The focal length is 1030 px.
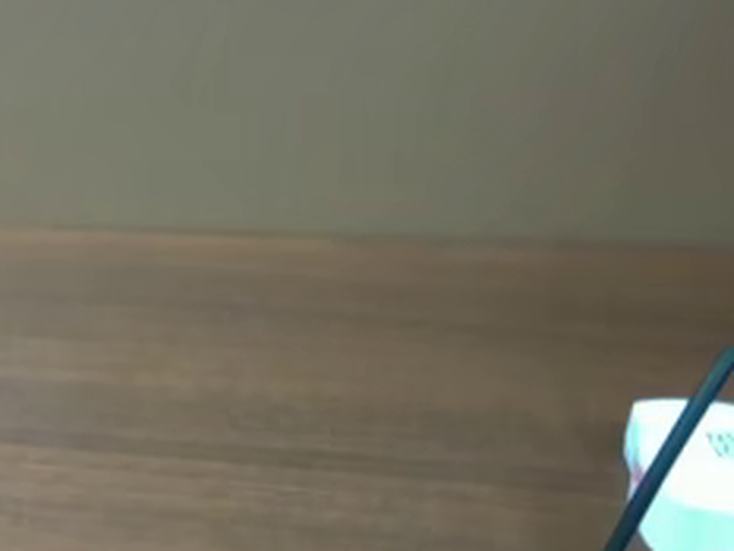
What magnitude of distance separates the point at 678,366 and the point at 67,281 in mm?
328

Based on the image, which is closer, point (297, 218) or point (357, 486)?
point (357, 486)

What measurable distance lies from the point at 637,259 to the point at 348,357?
211 millimetres

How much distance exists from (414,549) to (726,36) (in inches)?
14.52

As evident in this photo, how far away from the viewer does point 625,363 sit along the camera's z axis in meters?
0.524

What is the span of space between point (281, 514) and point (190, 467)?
1.90 inches

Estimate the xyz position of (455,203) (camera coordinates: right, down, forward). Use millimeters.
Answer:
(52, -45, 645)

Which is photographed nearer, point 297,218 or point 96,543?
point 96,543

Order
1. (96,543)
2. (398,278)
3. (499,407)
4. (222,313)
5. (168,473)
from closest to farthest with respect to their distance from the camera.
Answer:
(96,543) → (168,473) → (499,407) → (222,313) → (398,278)

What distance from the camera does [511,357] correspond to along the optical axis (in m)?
0.521

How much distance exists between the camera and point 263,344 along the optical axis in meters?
0.521

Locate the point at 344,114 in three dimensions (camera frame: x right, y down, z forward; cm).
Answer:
(-1.5, -9.7, 61.9)

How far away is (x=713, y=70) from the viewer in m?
0.614

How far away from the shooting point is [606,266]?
0.622 meters

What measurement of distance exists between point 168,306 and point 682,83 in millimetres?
321

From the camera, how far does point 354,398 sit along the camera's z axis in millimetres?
480

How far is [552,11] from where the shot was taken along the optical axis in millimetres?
596

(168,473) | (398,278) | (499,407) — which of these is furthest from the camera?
(398,278)

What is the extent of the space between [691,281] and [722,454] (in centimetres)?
26.8

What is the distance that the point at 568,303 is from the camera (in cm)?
57.8

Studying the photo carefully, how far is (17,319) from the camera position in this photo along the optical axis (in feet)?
1.745

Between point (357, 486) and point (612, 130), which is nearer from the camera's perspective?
point (357, 486)

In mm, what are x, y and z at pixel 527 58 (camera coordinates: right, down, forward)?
(90, -126, 608)
